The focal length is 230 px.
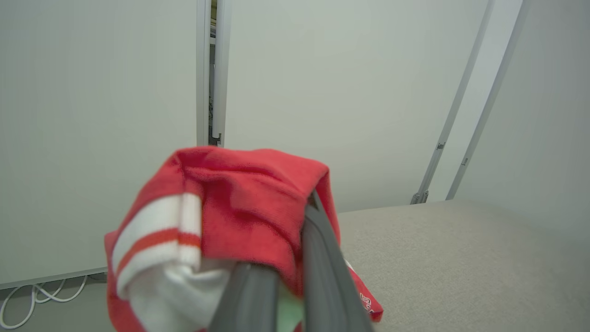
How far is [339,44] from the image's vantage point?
2.198 feet

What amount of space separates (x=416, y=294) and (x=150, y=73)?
72.9 centimetres

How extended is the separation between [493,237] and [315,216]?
2.481ft

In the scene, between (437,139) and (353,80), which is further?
(437,139)

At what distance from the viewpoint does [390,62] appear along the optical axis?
0.765 m

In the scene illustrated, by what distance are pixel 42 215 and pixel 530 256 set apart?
124.7 cm

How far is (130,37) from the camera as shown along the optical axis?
482mm

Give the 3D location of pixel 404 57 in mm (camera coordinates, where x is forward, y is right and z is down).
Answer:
(777, 392, -385)

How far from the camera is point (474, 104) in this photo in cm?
91.8

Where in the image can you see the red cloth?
(239,207)

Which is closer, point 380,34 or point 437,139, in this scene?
point 380,34

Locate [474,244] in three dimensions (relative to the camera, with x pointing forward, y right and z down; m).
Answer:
(0.542, 0.453, 0.194)

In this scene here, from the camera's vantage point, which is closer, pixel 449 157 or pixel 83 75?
pixel 83 75

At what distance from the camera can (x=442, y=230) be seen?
58.3cm

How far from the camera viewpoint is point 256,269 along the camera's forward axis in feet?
0.211

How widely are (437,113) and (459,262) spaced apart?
72.2 cm

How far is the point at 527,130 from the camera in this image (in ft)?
2.455

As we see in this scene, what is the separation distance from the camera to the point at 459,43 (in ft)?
2.769
